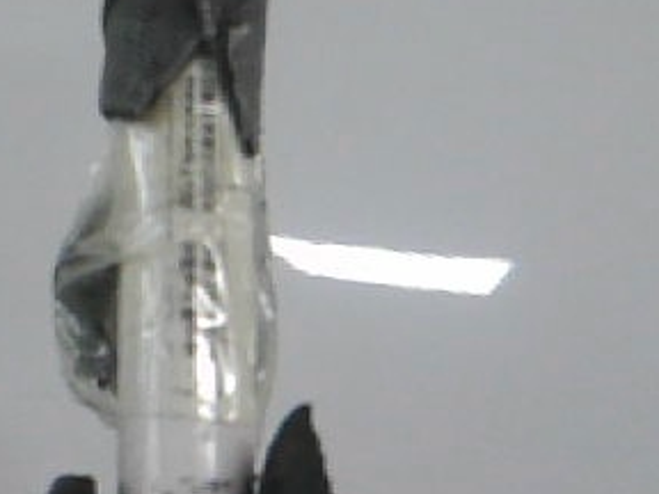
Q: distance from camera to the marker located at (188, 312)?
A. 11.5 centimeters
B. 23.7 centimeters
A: A. 11.5 centimeters
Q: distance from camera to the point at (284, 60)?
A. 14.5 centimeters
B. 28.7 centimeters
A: B. 28.7 centimeters
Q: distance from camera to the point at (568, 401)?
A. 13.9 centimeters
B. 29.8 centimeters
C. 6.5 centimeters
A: B. 29.8 centimeters
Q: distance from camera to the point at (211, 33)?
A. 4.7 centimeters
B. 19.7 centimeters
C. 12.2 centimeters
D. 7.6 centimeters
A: C. 12.2 centimeters
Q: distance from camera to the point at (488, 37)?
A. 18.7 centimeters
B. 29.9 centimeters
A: B. 29.9 centimeters
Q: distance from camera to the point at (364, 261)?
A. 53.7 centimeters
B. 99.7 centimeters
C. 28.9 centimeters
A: C. 28.9 centimeters
